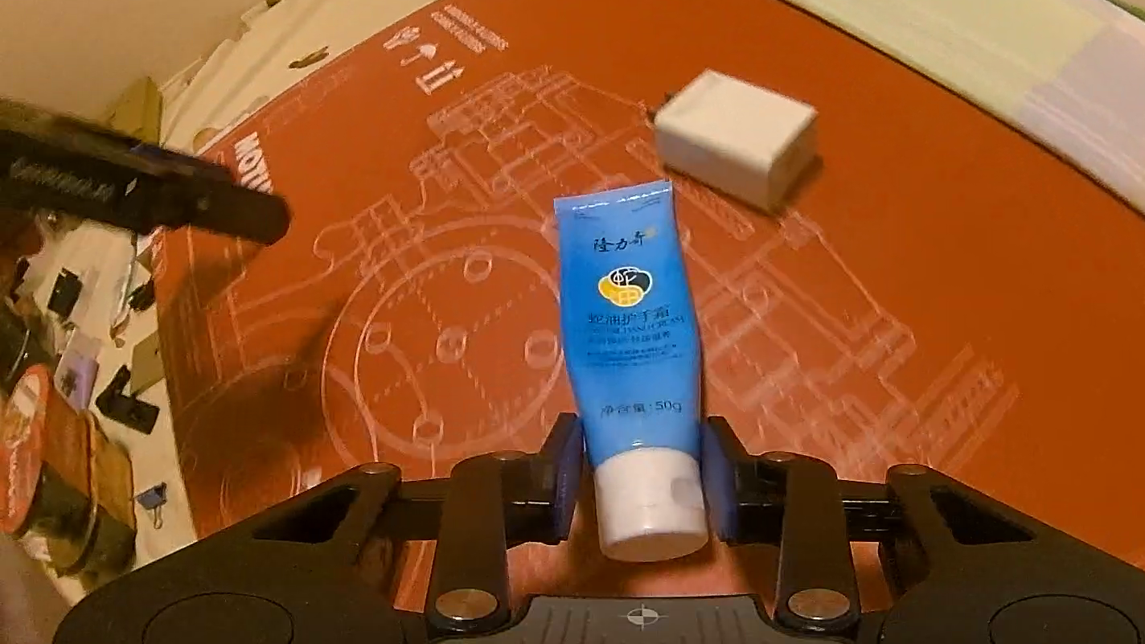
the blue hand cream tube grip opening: 1.3 inches
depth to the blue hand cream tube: 6.0 inches
